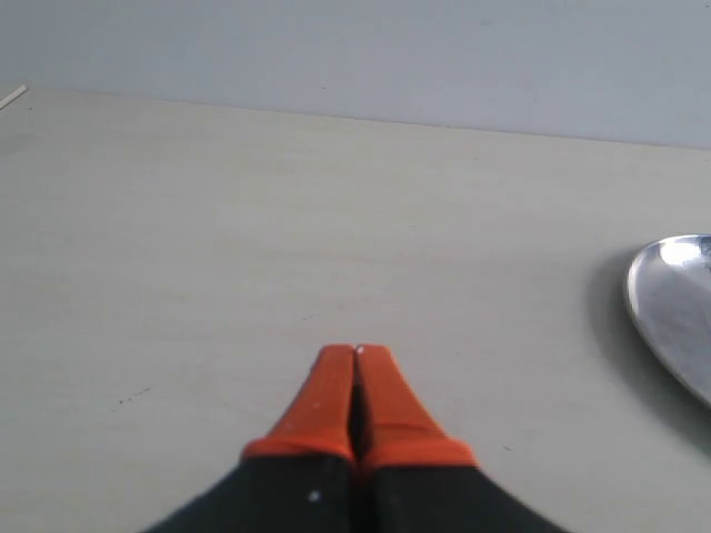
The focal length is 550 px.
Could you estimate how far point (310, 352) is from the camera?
354 mm

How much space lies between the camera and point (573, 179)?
23.24 inches

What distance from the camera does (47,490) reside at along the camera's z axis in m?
0.269

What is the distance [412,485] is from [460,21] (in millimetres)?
604

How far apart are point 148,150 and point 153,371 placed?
291 mm

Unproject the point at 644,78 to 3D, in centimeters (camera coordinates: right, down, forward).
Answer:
(33.5, -18.8, 63.7)

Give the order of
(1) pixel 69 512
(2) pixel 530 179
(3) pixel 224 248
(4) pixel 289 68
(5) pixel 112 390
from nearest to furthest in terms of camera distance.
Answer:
(1) pixel 69 512, (5) pixel 112 390, (3) pixel 224 248, (2) pixel 530 179, (4) pixel 289 68

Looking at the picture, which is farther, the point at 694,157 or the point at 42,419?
the point at 694,157

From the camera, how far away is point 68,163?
518mm

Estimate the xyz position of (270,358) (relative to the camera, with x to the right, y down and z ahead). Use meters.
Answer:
(-0.053, 0.074, 0.348)

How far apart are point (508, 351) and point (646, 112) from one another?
1.456ft

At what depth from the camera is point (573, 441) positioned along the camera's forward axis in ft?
1.047

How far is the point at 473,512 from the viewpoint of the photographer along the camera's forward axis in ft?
0.207

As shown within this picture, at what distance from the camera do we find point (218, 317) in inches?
14.69

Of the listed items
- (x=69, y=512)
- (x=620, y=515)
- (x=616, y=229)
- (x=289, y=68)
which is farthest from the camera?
(x=289, y=68)

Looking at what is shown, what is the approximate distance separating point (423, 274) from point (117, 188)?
28.3 cm

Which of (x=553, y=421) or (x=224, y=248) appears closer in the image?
(x=553, y=421)

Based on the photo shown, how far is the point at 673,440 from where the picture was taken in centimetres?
32.5

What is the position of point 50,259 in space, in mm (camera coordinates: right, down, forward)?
(-223, 13, 406)

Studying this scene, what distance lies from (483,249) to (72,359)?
317mm

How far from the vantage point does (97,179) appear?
0.499 m

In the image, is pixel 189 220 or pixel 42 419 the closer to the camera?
pixel 42 419

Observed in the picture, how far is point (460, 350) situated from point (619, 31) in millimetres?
443
